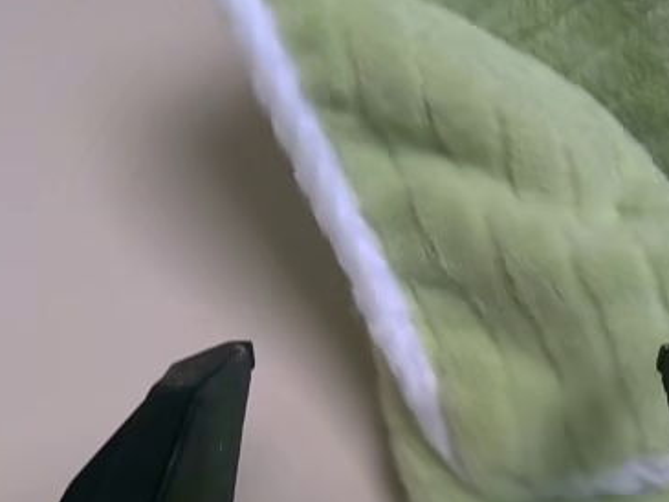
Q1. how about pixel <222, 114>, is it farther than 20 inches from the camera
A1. Nope.

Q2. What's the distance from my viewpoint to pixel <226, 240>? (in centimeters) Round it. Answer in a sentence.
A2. Pixel <226, 240> appears at a camera distance of 19 centimeters.

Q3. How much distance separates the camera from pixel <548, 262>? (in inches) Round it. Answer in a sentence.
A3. Pixel <548, 262> appears at a camera distance of 5 inches.

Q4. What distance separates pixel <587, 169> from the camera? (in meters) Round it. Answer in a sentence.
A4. The depth of pixel <587, 169> is 0.14 meters.

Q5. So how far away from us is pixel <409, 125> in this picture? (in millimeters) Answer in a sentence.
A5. The z-distance from the camera to pixel <409, 125> is 140 millimeters.

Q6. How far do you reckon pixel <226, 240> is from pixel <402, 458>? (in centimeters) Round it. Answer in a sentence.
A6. Taking depth into account, pixel <226, 240> and pixel <402, 458> are 8 centimeters apart.

